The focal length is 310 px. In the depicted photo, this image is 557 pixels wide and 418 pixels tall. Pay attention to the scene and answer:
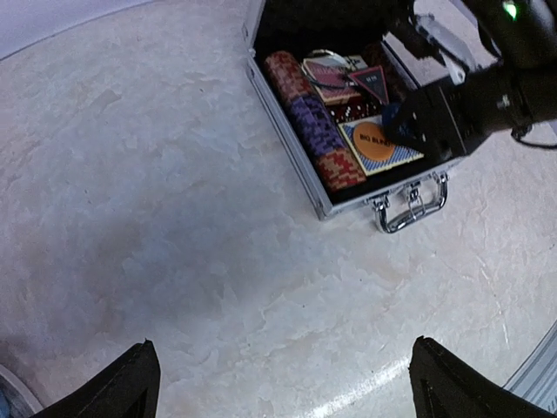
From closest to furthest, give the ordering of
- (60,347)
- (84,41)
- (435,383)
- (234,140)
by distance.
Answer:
(435,383) → (60,347) → (234,140) → (84,41)

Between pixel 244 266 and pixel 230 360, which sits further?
pixel 244 266

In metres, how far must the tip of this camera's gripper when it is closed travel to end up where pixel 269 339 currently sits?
0.171

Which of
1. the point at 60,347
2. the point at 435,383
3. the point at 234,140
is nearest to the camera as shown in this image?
the point at 435,383

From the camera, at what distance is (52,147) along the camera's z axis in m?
0.280

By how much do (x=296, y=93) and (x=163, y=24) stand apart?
24.7cm

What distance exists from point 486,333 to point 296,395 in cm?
23.2

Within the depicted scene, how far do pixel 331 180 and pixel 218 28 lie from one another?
28.4 cm

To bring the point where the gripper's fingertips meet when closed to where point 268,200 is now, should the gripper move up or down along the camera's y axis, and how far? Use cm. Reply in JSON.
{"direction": "up", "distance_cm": 5.9}

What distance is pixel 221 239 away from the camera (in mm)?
278

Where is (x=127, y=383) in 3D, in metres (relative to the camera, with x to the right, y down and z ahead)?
(-0.044, 0.051, 0.072)

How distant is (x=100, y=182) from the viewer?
0.907ft

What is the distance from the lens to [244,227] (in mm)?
285

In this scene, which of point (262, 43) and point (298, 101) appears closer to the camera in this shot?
point (298, 101)

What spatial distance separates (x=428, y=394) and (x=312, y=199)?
0.232 metres

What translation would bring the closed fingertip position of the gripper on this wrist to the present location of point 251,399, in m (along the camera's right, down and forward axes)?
(-0.025, 0.114, 0.137)

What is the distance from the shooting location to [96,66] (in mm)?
326

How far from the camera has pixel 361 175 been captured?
0.276 m

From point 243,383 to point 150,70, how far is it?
0.361 meters

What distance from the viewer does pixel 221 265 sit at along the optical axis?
0.270 meters

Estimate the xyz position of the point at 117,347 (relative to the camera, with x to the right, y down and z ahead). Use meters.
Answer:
(-0.143, 0.122, 0.227)

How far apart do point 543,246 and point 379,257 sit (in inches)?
11.98

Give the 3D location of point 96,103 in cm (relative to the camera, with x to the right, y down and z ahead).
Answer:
(-21.8, -12.7, 30.7)

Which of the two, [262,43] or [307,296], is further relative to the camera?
[262,43]

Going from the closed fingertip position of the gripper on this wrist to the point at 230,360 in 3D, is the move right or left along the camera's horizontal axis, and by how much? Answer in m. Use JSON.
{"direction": "left", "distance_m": 0.044}

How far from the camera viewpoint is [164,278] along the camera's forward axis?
25.7cm

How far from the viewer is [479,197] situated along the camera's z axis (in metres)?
0.347
